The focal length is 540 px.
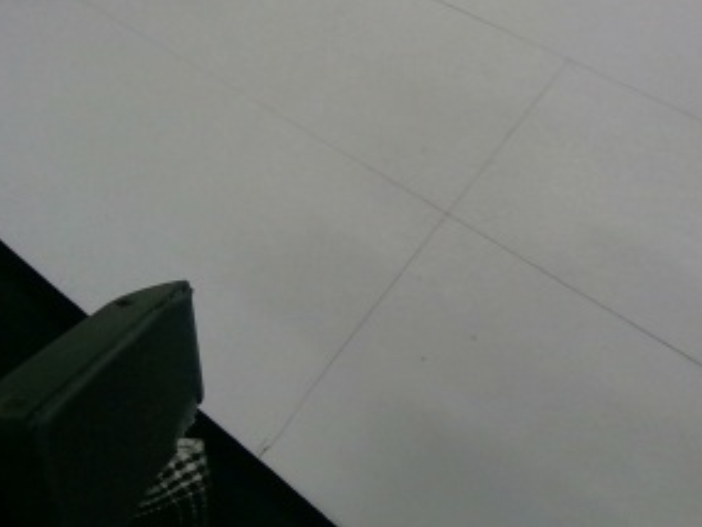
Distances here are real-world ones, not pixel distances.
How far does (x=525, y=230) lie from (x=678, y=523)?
0.11 metres

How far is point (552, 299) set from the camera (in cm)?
18.3

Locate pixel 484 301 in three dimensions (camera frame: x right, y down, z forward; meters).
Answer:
(0.048, 0.014, 0.187)

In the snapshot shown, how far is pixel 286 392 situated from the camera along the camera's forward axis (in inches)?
7.35

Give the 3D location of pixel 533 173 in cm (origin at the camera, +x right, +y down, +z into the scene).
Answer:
(7.2, -3.5, 20.4)

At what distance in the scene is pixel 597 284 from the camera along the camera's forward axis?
0.18 m

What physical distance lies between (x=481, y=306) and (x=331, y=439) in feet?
0.23

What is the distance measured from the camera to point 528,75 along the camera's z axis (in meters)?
0.22

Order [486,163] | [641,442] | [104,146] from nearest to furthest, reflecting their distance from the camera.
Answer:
[641,442] < [486,163] < [104,146]

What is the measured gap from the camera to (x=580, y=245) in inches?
7.46

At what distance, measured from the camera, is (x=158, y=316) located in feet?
0.27

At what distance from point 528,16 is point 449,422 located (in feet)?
0.60

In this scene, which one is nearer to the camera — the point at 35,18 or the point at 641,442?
the point at 641,442

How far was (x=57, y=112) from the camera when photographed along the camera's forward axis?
0.26 m

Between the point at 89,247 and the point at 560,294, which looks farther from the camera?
the point at 89,247

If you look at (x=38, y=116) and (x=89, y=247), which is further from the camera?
(x=38, y=116)

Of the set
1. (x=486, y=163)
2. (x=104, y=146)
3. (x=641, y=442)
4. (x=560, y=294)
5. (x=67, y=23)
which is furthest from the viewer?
(x=67, y=23)

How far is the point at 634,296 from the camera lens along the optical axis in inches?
7.02

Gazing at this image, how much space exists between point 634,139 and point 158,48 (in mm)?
218

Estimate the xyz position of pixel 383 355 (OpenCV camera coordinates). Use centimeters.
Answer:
(1.2, 3.2, 18.6)

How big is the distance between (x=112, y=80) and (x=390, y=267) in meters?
0.16

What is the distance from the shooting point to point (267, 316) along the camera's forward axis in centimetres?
19.9

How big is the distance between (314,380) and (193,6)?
198 mm
